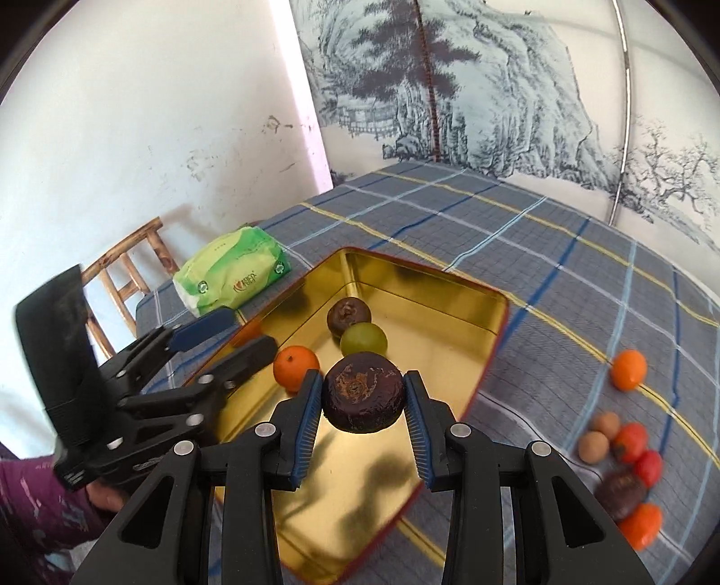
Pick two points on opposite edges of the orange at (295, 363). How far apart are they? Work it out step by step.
Actual size: about 3.7 cm
Endpoints: (277, 382), (310, 349)
Size in the image = sqrt((310 - 277)^2 + (382 - 349)^2) = 47 px
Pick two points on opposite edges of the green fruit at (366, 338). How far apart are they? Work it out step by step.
Actual size: about 3.7 cm
Endpoints: (340, 339), (386, 338)
Size in the image = sqrt((386 - 340)^2 + (339 - 338)^2) = 46 px
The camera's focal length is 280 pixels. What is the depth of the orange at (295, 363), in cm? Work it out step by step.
Depth = focal length * actual size / size in the image = 280 * 3.7 / 47 = 22.0 cm
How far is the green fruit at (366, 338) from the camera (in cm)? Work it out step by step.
Depth = focal length * actual size / size in the image = 280 * 3.7 / 46 = 22.5 cm
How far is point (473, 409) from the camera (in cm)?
18.7
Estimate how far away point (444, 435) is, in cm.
7.6
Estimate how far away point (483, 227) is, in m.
0.37
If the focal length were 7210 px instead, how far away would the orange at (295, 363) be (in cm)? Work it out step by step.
Depth = focal length * actual size / size in the image = 7210 * 3.7 / 47 = 567.6 cm
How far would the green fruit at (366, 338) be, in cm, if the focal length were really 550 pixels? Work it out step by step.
Depth = focal length * actual size / size in the image = 550 * 3.7 / 46 = 44.2 cm
